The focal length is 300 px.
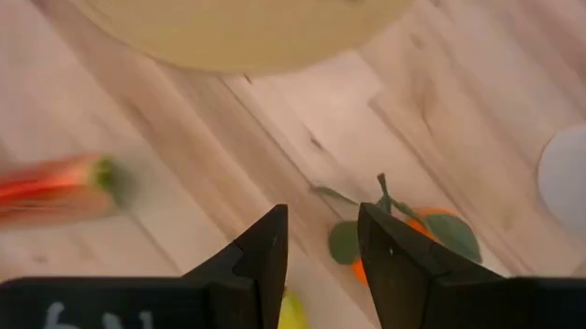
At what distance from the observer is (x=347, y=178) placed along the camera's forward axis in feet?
0.78

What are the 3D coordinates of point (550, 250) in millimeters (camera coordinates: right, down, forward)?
(204, 68, 237)

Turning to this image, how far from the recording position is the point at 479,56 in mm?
242

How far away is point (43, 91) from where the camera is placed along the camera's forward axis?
240mm

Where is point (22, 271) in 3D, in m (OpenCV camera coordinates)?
(-0.211, 0.083, 0.235)

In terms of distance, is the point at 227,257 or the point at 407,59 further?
the point at 407,59

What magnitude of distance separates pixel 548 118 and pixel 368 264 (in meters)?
0.24

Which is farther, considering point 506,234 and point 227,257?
point 506,234

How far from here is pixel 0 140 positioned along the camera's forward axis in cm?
23.9

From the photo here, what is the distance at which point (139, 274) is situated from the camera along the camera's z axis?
235 millimetres

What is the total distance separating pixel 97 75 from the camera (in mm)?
241

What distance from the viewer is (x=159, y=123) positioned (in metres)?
0.24

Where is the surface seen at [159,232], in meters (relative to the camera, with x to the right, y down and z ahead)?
(-0.104, 0.053, 0.236)

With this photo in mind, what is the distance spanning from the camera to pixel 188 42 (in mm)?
241

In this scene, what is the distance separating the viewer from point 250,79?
24.1cm

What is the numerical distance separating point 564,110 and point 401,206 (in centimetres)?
15.3

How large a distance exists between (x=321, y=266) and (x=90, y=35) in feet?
0.85

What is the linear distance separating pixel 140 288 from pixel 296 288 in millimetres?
217

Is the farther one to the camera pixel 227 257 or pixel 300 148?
pixel 300 148

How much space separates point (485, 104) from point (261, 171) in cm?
18.7

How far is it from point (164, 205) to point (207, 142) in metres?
0.06
